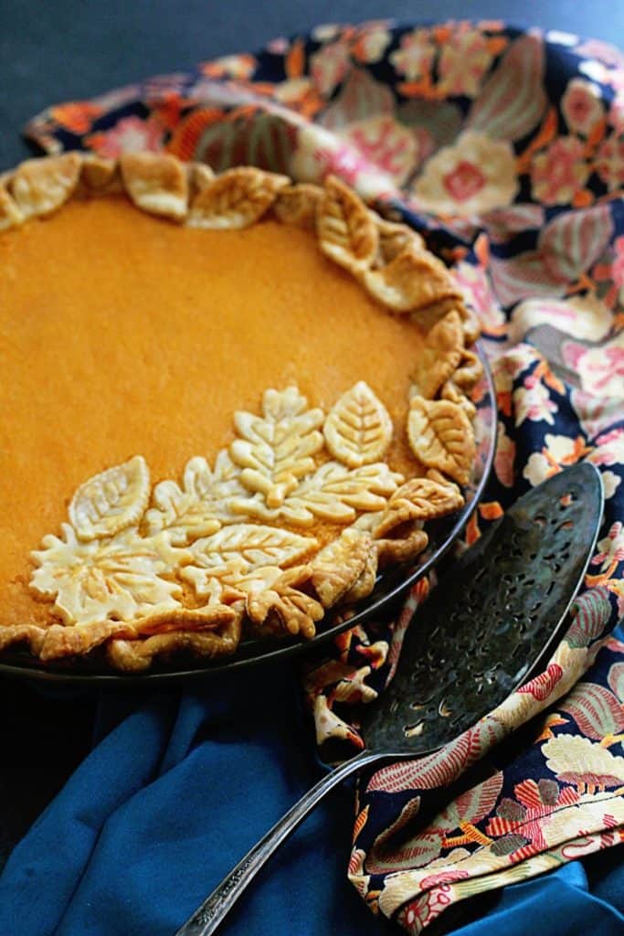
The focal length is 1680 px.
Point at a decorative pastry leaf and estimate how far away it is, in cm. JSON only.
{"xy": [330, 495], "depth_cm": 69.6}
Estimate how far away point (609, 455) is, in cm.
73.1
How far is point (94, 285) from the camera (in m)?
0.772
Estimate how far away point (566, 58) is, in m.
0.864
